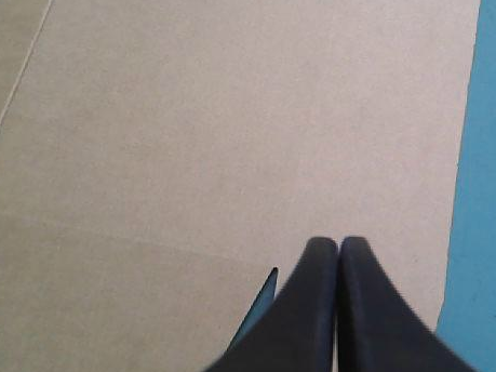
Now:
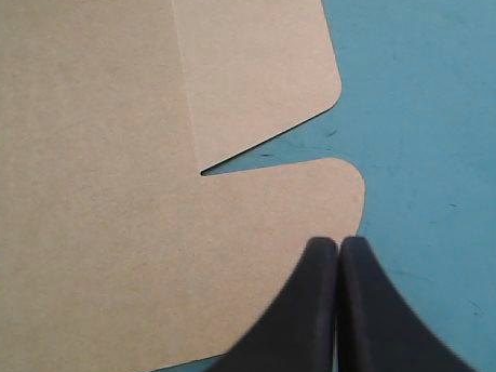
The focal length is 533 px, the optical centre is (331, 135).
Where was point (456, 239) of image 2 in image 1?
out of view
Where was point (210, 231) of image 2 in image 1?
hidden
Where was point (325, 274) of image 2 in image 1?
on the gripper
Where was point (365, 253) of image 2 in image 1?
on the gripper
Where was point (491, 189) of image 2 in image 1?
out of view
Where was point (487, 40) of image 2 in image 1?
out of view
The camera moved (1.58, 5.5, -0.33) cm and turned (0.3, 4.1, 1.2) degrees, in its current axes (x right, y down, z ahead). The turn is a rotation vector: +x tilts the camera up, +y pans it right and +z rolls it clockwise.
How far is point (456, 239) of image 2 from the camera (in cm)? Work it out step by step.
Same point in image 1: out of view, so can't triangulate
Depth by eye: about 32.8 cm
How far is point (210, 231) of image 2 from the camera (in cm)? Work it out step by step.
Same point in image 1: hidden, so can't triangulate
Depth by eye: about 30.4 cm
